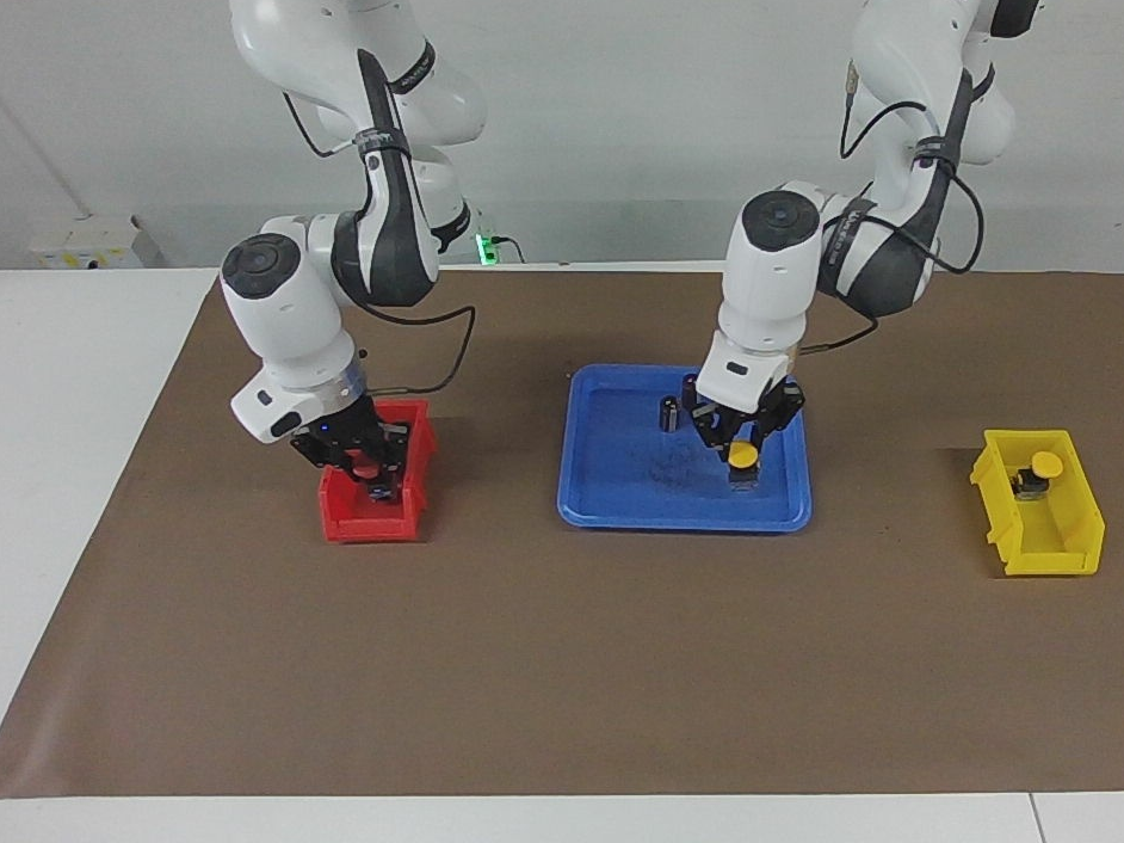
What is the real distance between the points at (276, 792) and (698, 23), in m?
1.509
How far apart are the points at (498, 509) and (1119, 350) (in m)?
0.994
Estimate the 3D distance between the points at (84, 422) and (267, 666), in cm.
50.0
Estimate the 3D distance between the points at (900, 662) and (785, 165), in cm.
132.4
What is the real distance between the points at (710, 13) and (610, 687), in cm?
132.4
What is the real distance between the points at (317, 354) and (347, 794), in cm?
46.6
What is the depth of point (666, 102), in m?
1.666
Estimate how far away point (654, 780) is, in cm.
78.9
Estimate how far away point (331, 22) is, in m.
0.717
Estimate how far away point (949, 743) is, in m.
0.815
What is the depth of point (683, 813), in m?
0.772
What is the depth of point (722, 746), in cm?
81.2
